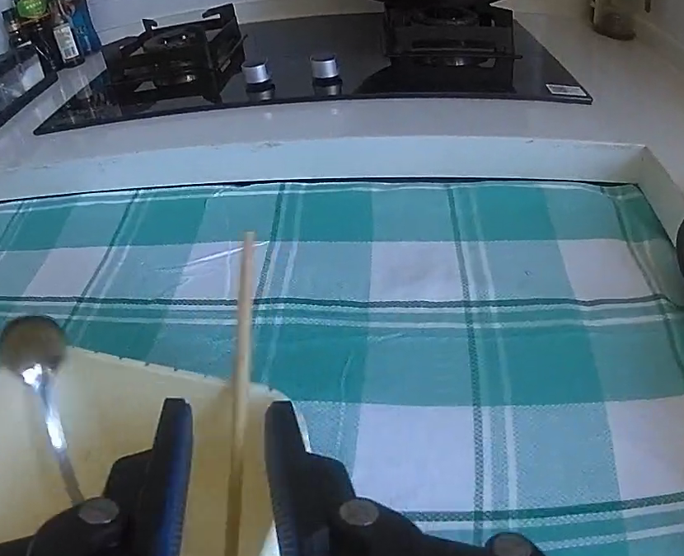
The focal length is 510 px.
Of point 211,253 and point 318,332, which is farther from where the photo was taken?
point 211,253

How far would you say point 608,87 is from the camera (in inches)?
22.77

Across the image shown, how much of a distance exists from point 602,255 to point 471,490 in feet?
0.858

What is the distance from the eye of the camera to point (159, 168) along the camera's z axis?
53.6 centimetres

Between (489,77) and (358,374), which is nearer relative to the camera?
(358,374)

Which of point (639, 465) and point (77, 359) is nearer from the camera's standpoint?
point (77, 359)

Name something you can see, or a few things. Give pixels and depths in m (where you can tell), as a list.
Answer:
- wooden chopstick (240,368)
- gas hob (313,64): 0.595 m

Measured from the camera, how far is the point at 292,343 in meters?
0.381

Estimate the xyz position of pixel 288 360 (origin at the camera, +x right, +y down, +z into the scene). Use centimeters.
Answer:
(-3.9, 6.1, 36.8)

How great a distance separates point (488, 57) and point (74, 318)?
1.990 ft

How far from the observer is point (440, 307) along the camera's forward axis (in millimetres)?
400

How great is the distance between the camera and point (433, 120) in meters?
0.518

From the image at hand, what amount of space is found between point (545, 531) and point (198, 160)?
18.83 inches

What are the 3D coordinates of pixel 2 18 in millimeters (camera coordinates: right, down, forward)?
(-664, -552, 769)

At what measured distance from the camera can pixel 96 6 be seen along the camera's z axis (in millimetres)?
913

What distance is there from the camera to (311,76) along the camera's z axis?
619 mm

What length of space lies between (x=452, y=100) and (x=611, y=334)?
1.058ft

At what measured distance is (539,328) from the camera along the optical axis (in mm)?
376
